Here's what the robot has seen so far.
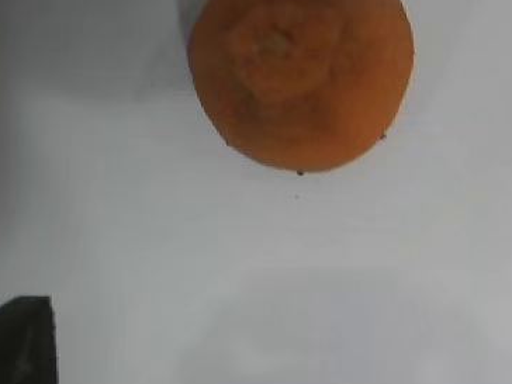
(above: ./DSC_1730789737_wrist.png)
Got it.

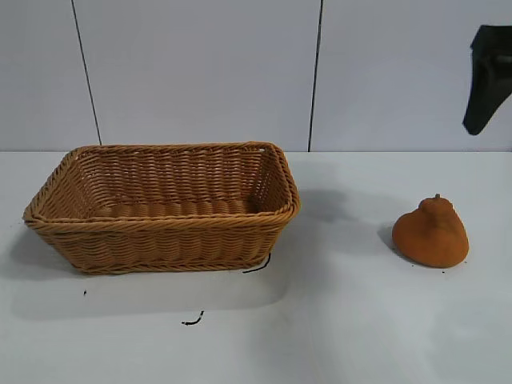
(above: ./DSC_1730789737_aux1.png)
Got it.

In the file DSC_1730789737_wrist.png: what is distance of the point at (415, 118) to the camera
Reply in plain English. It's about 9.4 inches away.
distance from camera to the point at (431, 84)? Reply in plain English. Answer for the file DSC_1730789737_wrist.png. Roughly 9.3 inches.
